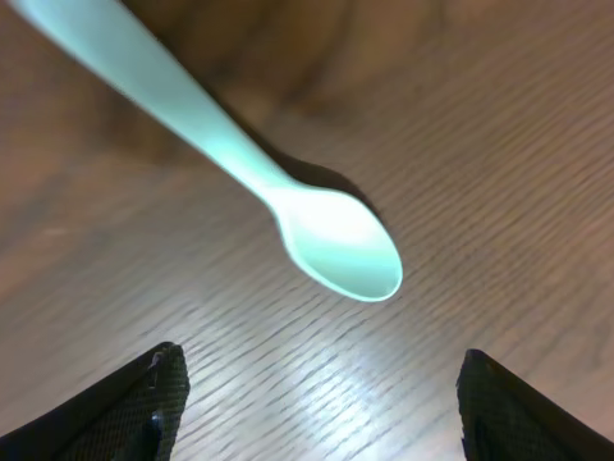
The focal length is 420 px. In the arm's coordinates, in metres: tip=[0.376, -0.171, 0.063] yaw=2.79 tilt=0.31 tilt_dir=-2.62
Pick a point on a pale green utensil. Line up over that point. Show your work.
Pale green utensil: pixel (339, 245)
Where the gripper would land: (280, 282)
Error right in the picture ≈ 0.023 m
Error up in the picture ≈ 0.015 m
Picture right, in the arm's axes = (cos(yaw), sin(yaw)) = (cos(2.79), sin(2.79)) = (-0.939, 0.344)
Picture up, in the arm's axes = (-sin(yaw), cos(yaw)) = (-0.344, -0.939)
Move = error right · picture right + error up · picture up = 0.023 · (-0.939, 0.344) + 0.015 · (-0.344, -0.939) = (-0.027, -0.006) m
Target = tip + move = (0.376, -0.171) + (-0.027, -0.006) = (0.349, -0.177) m
Length of the move = √((-0.027)² + (-0.006)²) = 0.028 m
Lined up to begin with (within 0.02 m)? 0.028 ≥ 0.02, so no
